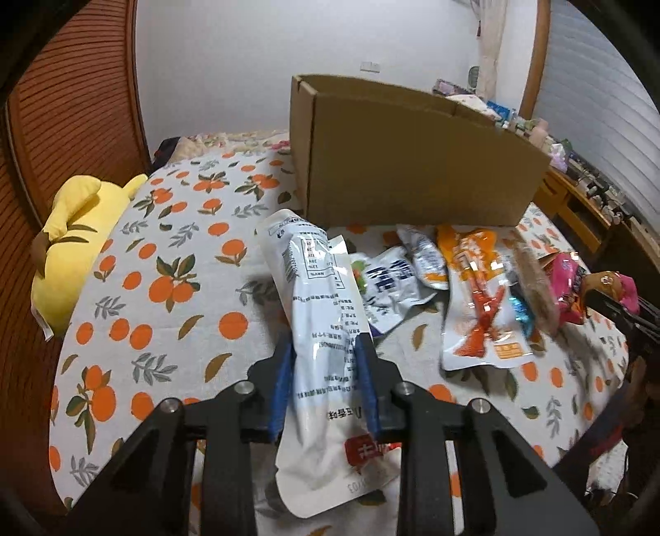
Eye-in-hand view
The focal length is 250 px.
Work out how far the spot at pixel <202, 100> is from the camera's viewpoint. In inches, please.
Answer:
about 56.9 inches
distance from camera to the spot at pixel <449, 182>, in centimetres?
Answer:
about 21.3 centimetres
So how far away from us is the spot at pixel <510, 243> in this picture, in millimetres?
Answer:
about 260 millimetres
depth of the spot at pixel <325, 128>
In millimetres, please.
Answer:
about 161 millimetres
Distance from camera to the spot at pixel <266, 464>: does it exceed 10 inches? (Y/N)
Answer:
N
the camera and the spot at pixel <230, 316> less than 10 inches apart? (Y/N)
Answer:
Y
